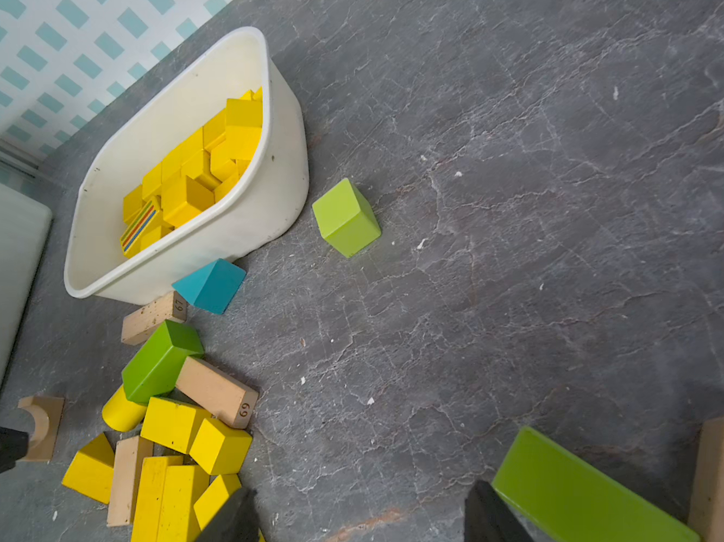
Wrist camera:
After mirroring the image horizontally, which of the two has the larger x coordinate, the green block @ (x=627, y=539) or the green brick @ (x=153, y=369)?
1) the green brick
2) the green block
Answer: 1) the green brick
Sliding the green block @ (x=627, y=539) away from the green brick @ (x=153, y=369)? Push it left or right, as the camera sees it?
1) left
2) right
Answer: 2) right
